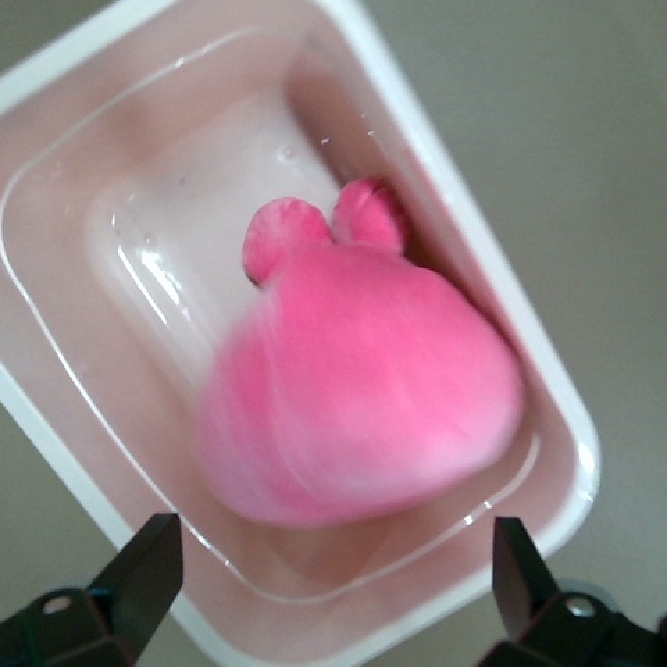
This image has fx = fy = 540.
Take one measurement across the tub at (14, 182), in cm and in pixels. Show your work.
Actual span: about 33.7 cm
Edge pixels: (73, 30), (420, 631)
Span in pixels = sqrt((420 - 73)^2 + (631 - 30)^2) = 694 px
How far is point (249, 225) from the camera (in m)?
0.381
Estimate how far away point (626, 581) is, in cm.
45.3
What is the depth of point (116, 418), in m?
0.317
